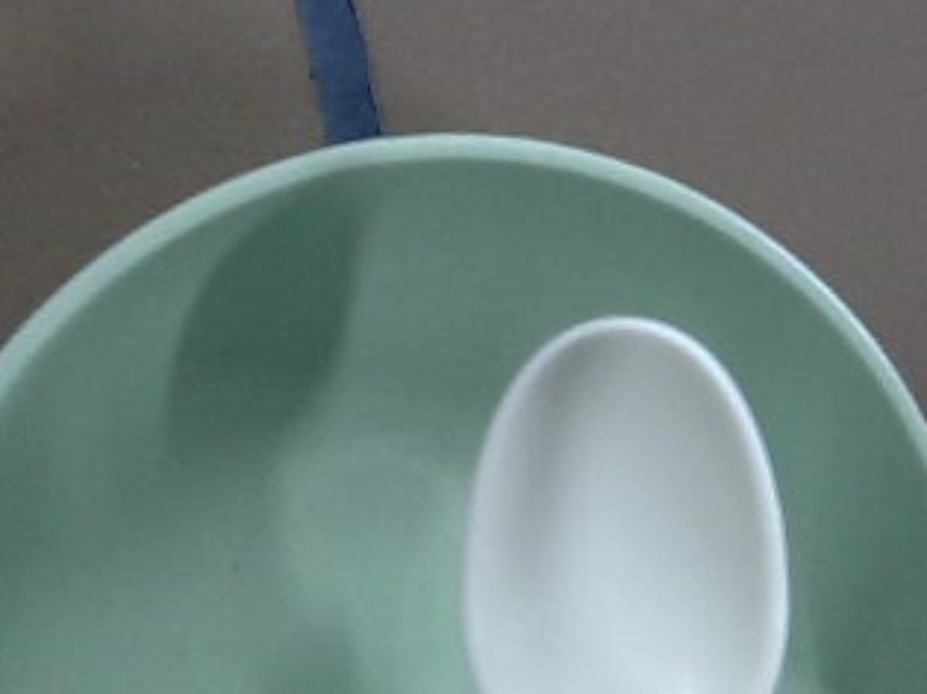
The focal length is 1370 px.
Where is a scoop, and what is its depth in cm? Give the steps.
Location: (622, 586)
Opposite edges: (472, 658), (781, 658)
Span in the image = 781 - 472 = 309 px
Real span: about 3.3 cm
Depth = focal length * real span / span in the image = 1370 * 3.3 / 309 = 14.6 cm
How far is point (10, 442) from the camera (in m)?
0.167
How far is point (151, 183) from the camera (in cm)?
21.0
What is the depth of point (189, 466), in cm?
19.4
